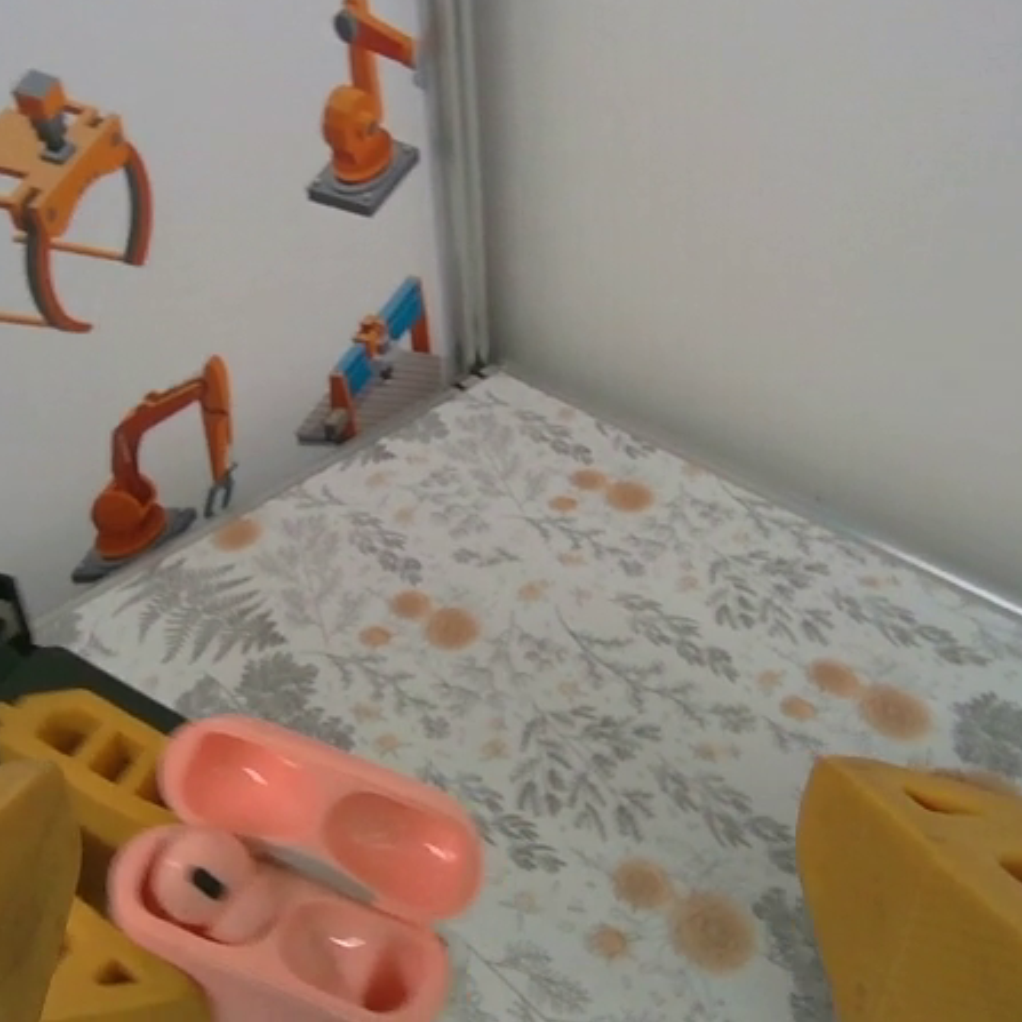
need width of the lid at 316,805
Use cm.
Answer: Just about 2.2 centimetres.
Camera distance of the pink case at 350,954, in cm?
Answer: The pink case at 350,954 sits about 15.3 centimetres away.
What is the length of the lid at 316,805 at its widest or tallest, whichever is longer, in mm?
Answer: around 59 millimetres
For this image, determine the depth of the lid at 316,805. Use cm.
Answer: About 15.7 centimetres.
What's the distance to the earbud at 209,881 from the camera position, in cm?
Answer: 15.0 centimetres from the camera.
